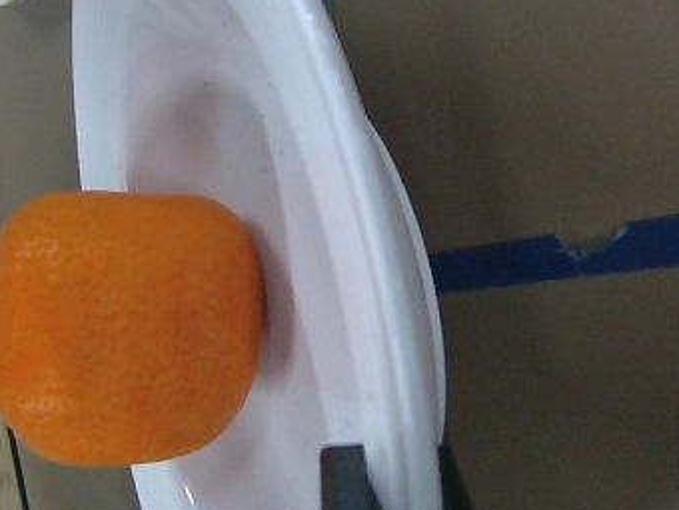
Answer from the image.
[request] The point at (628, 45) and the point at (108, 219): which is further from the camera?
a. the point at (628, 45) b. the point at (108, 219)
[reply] b. the point at (108, 219)
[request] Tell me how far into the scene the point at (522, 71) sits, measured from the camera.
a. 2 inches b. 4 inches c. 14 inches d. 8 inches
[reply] d. 8 inches
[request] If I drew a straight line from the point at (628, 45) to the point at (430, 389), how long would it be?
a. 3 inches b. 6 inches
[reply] a. 3 inches
